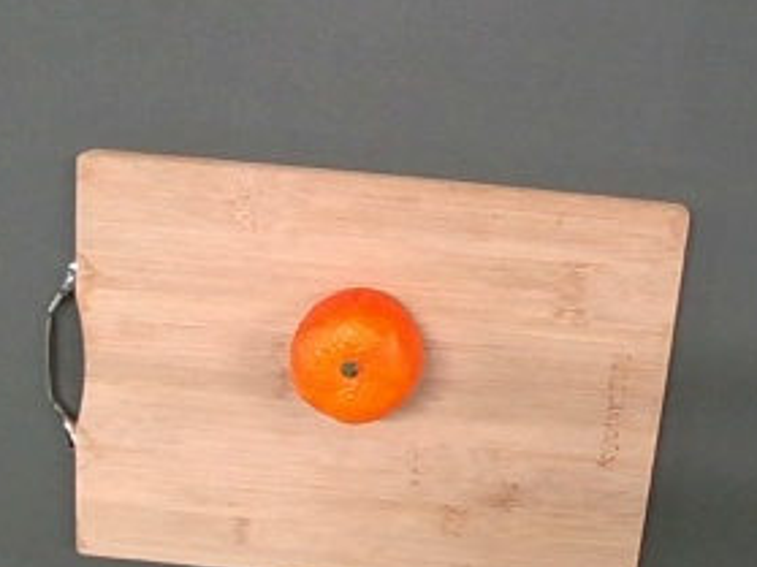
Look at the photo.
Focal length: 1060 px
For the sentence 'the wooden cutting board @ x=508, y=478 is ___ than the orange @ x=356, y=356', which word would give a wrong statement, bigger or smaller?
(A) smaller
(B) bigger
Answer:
(A)
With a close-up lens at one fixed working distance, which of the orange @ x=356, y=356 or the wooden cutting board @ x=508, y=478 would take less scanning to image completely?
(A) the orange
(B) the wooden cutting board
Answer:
(A)
